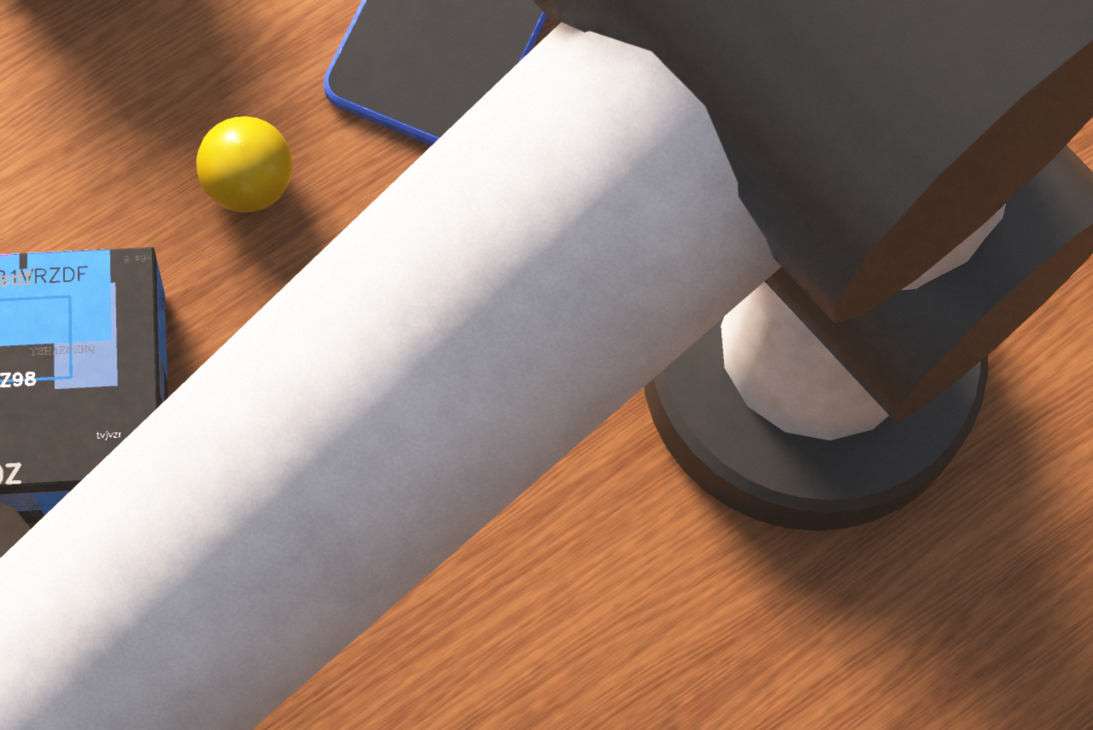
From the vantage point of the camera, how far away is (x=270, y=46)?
1046mm

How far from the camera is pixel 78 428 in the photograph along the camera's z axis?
0.927m

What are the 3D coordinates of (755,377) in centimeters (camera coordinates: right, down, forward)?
(8.2, 0.5, 94.0)

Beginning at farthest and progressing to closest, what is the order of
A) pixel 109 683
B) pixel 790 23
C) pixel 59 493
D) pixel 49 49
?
1. pixel 49 49
2. pixel 59 493
3. pixel 109 683
4. pixel 790 23

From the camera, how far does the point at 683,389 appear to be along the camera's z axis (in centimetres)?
96.8

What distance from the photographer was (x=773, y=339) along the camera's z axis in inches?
35.37

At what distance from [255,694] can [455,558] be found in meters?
0.346

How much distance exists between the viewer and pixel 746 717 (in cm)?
96.0

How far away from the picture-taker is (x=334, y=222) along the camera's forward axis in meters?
1.020

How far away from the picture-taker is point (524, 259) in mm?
569

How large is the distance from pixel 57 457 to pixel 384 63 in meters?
0.233

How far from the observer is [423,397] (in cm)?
58.4

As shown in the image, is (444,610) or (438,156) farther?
(444,610)

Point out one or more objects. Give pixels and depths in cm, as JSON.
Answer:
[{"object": "ball", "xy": [244, 164], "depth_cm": 98.5}]

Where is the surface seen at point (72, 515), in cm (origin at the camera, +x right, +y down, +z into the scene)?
(-12.5, 4.0, 63.4)

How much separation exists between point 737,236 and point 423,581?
1.412 ft

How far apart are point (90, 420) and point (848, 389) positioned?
291mm

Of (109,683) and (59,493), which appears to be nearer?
(109,683)
